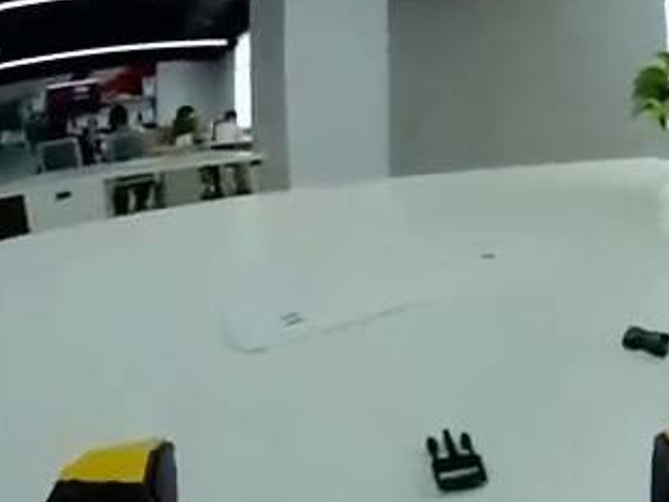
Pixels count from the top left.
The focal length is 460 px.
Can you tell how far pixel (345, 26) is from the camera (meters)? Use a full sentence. Along the camera's viewing axis, pixel (345, 26) is 2.482 meters out.
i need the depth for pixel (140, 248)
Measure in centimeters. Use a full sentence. The estimated depth of pixel (140, 248) from the camera is 49.1 centimeters.
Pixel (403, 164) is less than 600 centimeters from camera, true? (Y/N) Y.
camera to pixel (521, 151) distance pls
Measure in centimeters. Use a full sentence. The distance from the camera to pixel (521, 151) is 261.2 centimeters.
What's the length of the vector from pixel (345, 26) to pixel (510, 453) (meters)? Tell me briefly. Straight-line distance, pixel (345, 26) to pixel (510, 453): 2.713 meters.
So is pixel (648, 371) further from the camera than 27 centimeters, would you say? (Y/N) N.
